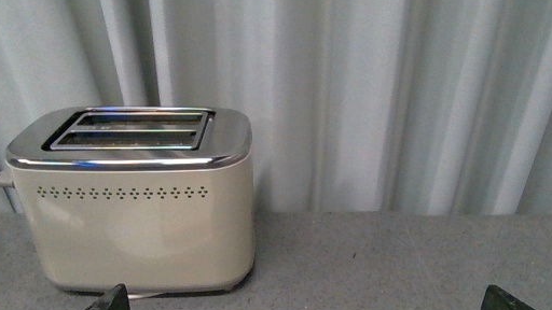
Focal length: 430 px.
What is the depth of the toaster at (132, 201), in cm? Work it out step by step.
Actual size: about 23.9 cm
Opposite edges: (21, 201), (252, 201)
Apparent size = 252 - 21 = 231 px
Distance from the camera = focal length * actual size / apparent size = 430 * 23.9 / 231 = 44.5 cm
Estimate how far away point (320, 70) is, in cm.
60.0
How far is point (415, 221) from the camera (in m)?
0.65
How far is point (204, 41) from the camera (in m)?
0.58
